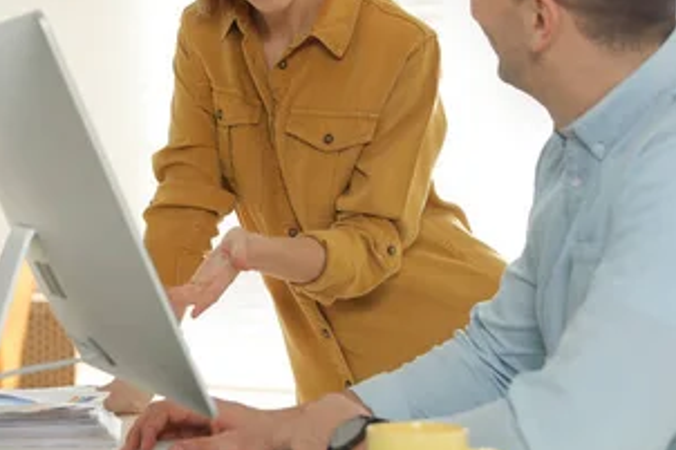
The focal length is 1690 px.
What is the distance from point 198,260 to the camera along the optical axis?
8.03ft

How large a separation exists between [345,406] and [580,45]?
423mm

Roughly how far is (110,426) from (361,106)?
68 centimetres

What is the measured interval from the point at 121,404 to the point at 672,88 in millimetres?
804

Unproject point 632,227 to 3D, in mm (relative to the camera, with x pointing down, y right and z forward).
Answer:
(1, 244, 1424)

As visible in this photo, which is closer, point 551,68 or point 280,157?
point 551,68

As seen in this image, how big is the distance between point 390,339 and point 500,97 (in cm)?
256

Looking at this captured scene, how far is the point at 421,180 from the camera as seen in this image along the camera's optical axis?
2.38m

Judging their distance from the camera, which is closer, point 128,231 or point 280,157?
point 128,231

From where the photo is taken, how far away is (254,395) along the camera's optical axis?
16.9 feet

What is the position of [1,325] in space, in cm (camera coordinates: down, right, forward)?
(9, -30, 149)

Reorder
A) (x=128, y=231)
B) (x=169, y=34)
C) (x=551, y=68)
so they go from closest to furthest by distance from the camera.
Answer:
(x=128, y=231), (x=551, y=68), (x=169, y=34)

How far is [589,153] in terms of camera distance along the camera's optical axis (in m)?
1.63

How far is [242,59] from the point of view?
2.48 meters

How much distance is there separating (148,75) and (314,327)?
2941mm

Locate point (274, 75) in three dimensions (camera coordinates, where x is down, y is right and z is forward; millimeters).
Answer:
(-217, -92, 2444)

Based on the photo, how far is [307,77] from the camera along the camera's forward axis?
242 centimetres

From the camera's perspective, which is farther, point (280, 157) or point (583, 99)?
point (280, 157)

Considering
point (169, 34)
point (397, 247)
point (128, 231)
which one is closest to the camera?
point (128, 231)

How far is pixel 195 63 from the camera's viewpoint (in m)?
2.49

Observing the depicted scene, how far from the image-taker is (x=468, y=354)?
186 cm

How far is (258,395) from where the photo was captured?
202 inches

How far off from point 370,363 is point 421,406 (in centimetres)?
61
